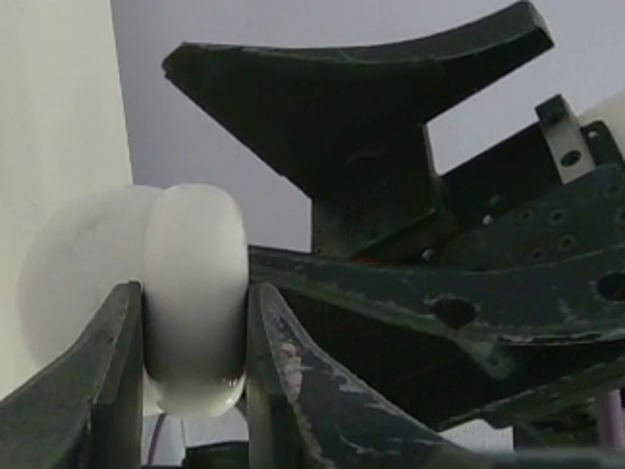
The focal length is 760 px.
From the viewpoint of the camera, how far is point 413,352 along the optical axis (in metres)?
0.185

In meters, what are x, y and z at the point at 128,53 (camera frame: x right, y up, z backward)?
(-0.181, 0.179, -0.719)

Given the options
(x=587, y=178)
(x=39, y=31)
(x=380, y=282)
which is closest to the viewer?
(x=380, y=282)

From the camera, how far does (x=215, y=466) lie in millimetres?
515

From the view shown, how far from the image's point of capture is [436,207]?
0.242 metres

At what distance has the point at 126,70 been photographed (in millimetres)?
725

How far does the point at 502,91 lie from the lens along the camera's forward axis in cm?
72.6

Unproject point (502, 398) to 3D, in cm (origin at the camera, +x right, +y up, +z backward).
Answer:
(4.2, -3.7, -17.8)

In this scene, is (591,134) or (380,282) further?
(591,134)

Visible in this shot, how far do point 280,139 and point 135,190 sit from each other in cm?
11.2

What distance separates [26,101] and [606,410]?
0.361 m

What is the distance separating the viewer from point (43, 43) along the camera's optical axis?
480mm

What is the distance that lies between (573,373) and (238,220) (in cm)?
8.1

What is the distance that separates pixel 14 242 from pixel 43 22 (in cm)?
15.5

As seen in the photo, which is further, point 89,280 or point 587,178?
point 587,178

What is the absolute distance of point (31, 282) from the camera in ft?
0.505

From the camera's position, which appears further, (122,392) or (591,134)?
(591,134)

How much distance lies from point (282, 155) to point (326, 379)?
178mm

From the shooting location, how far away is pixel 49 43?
48.8 cm

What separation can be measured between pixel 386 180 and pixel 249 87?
56 millimetres

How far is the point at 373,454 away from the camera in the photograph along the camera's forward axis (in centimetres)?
7.2

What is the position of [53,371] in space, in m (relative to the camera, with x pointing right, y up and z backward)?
(-0.034, -0.018, -0.095)

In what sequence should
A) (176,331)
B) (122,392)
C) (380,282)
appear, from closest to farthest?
(122,392) < (176,331) < (380,282)
